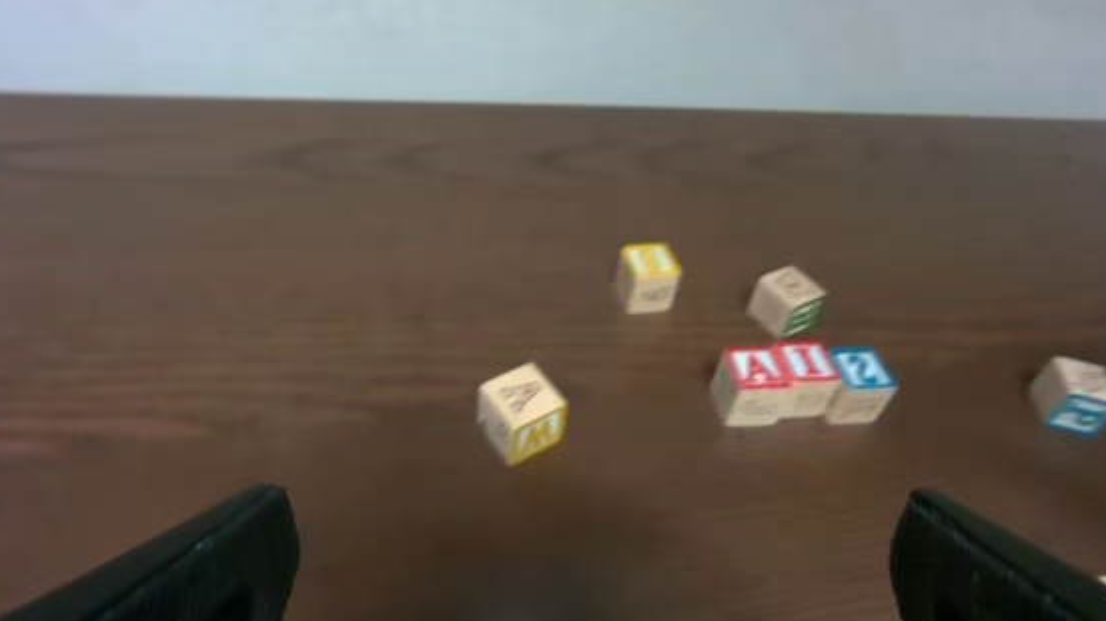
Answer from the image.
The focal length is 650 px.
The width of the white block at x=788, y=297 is 43 mm.
